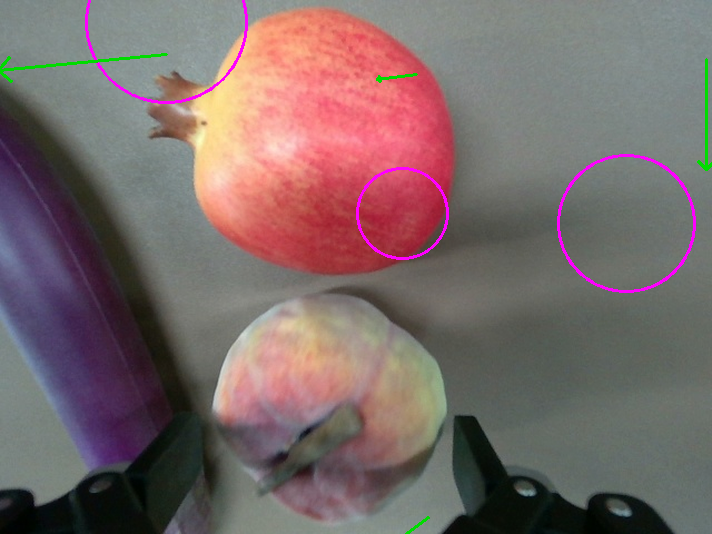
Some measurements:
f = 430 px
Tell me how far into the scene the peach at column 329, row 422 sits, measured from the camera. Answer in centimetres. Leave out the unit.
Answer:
13.0
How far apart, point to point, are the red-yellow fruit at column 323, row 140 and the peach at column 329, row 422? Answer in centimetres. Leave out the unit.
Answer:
8.2
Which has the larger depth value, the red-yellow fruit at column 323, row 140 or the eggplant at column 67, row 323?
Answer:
eggplant
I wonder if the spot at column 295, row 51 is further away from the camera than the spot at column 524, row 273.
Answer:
no
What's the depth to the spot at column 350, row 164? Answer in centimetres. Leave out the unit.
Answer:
10.2
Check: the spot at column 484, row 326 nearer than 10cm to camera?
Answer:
no
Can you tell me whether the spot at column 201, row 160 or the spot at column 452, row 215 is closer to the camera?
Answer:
spot at column 201, row 160
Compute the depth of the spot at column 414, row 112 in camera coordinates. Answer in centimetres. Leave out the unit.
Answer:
10.6
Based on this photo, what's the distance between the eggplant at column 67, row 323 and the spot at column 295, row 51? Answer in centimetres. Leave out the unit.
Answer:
12.9
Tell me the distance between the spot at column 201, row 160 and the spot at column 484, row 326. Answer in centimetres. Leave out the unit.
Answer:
12.8
